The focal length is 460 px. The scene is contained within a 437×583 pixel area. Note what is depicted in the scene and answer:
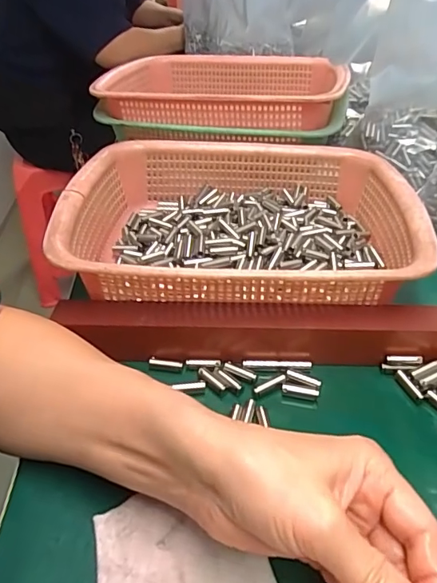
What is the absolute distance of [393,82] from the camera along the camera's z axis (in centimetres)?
48.4

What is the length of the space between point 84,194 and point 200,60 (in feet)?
1.159

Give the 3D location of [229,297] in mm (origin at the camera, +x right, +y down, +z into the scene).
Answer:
(9, 3, 344)

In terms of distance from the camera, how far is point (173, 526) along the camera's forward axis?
0.271 metres

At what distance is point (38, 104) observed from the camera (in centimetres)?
110.6

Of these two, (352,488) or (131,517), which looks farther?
(131,517)

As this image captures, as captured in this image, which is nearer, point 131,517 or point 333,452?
point 333,452

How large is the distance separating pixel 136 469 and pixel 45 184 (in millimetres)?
1169

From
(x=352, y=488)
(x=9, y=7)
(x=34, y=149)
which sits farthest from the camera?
(x=34, y=149)

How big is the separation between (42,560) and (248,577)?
0.105 metres

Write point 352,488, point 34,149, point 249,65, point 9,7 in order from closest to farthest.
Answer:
point 352,488
point 249,65
point 9,7
point 34,149

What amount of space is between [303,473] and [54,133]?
1.139 m

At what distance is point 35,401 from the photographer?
0.275 metres

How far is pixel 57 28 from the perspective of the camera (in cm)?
95.9

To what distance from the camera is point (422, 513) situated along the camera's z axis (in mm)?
213

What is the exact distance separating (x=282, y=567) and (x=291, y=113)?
391 mm

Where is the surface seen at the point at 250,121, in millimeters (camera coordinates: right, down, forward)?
(34, -182, 478)

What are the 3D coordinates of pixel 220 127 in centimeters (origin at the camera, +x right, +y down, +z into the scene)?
(0.2, -18.0, 48.8)

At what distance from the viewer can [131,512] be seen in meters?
0.277

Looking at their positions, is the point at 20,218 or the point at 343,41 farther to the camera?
the point at 20,218

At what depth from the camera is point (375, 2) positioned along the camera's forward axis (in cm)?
59.0

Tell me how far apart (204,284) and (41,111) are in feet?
3.260

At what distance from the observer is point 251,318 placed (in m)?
0.340
